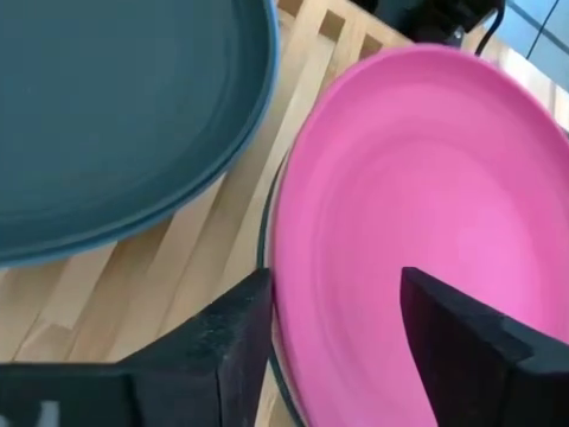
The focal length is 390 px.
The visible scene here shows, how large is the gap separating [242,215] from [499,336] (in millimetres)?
127

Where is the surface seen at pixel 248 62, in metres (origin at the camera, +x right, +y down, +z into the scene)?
(-0.014, -0.061, 0.157)

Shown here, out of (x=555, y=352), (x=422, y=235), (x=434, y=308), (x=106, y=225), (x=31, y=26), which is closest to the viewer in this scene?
(x=555, y=352)

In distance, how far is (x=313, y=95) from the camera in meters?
0.212

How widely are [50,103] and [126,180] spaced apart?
0.035 meters

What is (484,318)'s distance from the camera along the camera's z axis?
0.235ft

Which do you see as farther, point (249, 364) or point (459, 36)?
point (459, 36)

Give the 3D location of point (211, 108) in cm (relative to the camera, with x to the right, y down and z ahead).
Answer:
(-2.8, -4.1, 15.3)

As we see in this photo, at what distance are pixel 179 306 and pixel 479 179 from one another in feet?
0.507

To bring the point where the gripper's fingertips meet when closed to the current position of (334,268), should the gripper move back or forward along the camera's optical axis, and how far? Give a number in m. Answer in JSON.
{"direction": "forward", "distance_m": 0.031}

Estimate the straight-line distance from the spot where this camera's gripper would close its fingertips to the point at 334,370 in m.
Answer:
0.036

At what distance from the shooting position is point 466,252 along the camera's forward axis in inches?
7.03

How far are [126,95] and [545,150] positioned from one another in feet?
0.663

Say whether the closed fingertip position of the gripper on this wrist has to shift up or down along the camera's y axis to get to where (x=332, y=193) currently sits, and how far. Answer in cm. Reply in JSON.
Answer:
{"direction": "up", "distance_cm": 2.6}

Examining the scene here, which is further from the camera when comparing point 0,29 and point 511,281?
point 511,281

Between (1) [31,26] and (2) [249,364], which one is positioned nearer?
(2) [249,364]

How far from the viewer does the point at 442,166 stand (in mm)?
181

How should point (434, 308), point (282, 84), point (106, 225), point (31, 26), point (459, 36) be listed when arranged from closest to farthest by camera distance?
1. point (434, 308)
2. point (106, 225)
3. point (31, 26)
4. point (282, 84)
5. point (459, 36)

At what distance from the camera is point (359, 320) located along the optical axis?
0.465 ft

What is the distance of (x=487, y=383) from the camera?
64 millimetres

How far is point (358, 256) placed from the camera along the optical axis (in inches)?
5.88

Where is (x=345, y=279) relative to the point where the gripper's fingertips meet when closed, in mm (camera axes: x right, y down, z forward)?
(7, 5, 34)

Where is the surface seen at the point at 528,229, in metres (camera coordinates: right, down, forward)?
(0.129, 0.008, 0.197)

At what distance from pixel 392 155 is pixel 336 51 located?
3.65 inches

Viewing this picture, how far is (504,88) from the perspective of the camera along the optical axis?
182mm

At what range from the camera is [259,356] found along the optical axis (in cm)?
8.6

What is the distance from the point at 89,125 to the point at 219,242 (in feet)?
0.220
